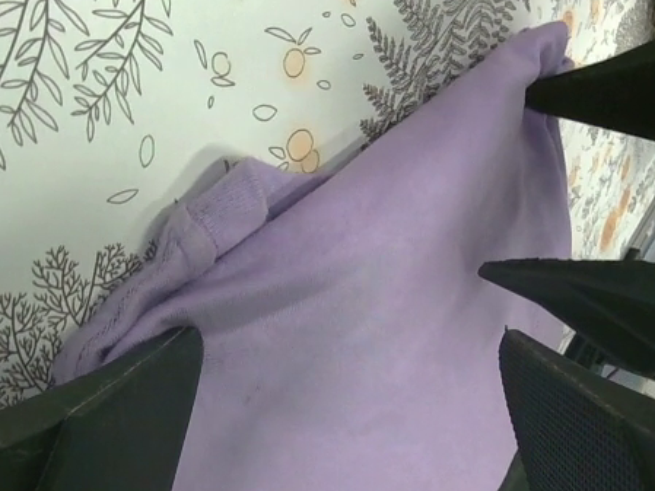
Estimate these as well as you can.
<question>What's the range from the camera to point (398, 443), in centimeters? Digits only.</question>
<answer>23.0</answer>
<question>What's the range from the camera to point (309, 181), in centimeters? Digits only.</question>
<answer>18.1</answer>
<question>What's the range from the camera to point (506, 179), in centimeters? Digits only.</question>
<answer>25.5</answer>
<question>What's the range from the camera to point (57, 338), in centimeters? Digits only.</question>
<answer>13.2</answer>
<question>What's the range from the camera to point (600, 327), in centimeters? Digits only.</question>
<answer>21.4</answer>
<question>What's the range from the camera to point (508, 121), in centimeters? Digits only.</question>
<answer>23.8</answer>
